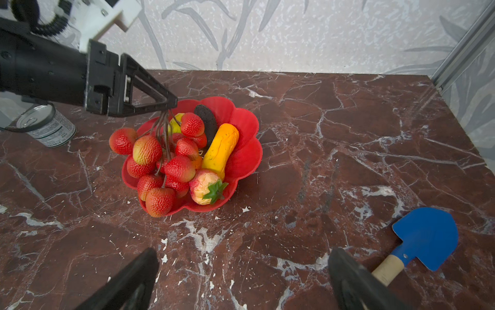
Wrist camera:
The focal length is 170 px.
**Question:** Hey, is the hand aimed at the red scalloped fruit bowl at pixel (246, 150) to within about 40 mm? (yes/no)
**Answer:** no

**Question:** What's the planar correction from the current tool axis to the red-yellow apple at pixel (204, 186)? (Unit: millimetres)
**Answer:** 51 left and 64 down

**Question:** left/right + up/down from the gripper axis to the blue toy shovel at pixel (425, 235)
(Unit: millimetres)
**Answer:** 264 right and 118 down

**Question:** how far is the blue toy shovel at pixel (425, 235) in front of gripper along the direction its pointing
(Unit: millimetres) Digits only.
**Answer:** 108

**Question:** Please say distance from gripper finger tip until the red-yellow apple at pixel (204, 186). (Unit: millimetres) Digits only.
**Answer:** 167

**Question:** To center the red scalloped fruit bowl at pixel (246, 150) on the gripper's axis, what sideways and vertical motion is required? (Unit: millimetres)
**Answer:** 14 right and 53 down

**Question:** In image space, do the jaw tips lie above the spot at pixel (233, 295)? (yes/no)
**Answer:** yes

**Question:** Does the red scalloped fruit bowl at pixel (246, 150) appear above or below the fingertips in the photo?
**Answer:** above

